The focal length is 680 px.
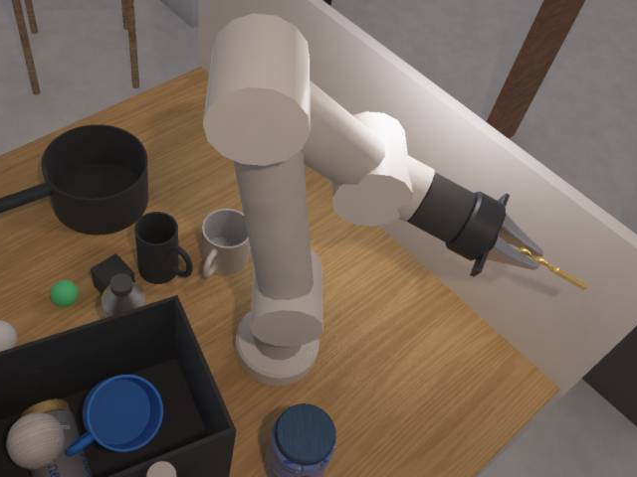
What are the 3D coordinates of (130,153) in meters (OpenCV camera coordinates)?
(-0.330, -0.150, 1.189)

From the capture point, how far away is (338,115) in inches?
28.02

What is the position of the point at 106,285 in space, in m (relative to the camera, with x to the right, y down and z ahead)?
(-0.321, 0.072, 1.023)

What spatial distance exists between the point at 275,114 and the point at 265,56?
0.175 ft

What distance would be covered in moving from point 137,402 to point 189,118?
0.620 metres

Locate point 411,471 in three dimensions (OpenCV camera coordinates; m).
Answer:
(0.131, 0.330, 0.975)

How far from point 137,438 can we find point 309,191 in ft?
1.838

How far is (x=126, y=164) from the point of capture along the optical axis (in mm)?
1218

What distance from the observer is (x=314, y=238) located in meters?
1.201

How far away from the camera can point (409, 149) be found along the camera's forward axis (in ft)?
3.551

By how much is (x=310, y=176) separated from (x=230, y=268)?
0.895 feet

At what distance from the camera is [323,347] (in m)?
1.073

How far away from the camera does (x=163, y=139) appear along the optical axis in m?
1.288

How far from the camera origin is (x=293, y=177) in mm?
708

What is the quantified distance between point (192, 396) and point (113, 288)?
19.6 centimetres

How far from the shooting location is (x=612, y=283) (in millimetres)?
921

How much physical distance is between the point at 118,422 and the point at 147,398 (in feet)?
0.158

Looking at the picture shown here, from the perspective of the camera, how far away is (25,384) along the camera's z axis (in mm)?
878
